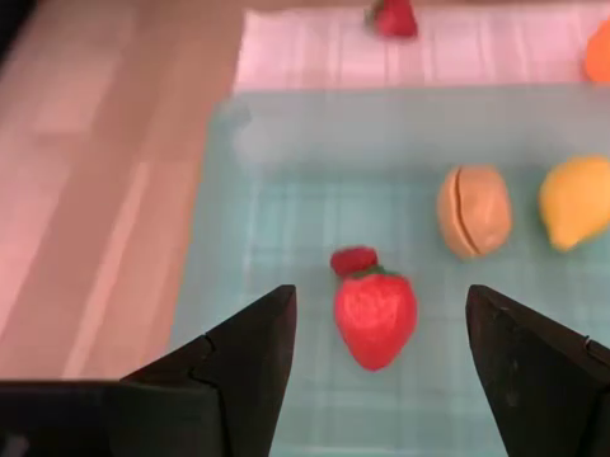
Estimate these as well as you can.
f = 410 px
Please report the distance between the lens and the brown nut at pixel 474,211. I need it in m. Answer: 0.212 m.
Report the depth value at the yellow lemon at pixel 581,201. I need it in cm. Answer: 20.5 cm.
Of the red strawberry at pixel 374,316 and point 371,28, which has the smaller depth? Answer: The red strawberry at pixel 374,316.
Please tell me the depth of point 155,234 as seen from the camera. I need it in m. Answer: 0.280 m.
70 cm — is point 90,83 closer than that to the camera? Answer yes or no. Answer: Yes.
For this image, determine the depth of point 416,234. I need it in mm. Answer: 251 mm.
